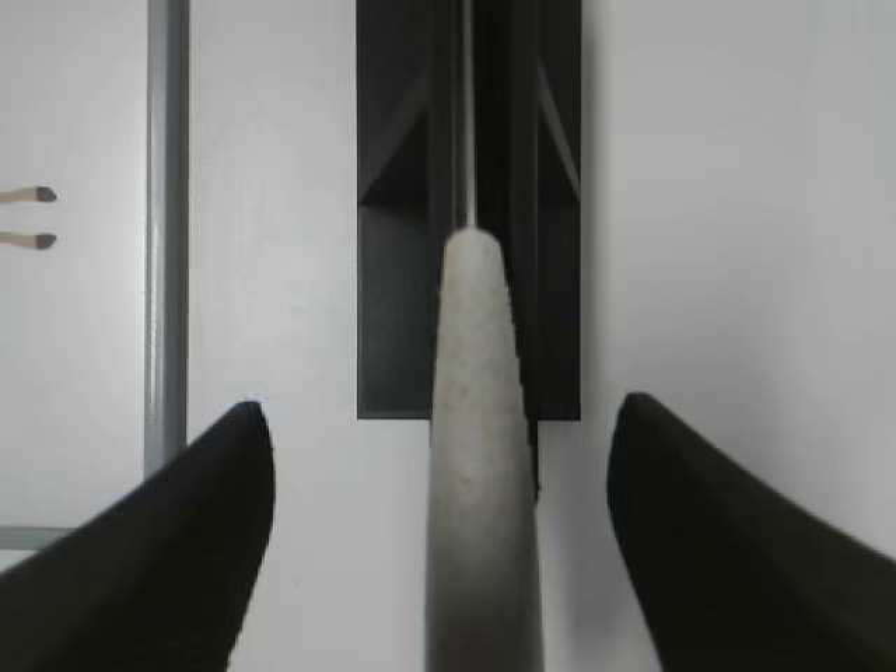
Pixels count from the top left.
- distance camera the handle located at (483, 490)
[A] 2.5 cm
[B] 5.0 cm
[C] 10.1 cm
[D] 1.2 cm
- [C]
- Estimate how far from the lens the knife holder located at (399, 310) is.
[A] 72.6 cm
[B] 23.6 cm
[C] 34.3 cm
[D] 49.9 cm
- [B]
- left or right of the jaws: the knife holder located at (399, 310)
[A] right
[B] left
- [B]
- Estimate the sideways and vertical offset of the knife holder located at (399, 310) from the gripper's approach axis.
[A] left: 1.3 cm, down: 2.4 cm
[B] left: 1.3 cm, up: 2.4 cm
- [A]
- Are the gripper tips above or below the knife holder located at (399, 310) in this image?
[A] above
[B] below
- [B]
